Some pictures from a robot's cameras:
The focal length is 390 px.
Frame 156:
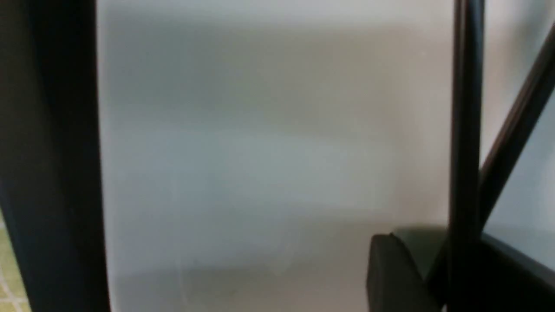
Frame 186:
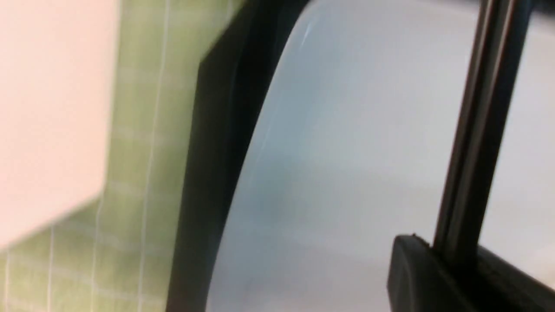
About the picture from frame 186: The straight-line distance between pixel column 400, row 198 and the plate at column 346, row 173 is 37 mm.
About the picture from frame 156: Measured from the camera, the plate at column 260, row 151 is 119 mm away.
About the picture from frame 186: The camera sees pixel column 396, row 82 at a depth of 232 mm.
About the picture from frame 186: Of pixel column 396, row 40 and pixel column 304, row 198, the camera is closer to pixel column 396, row 40.
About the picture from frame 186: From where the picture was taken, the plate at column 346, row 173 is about 252 mm away.
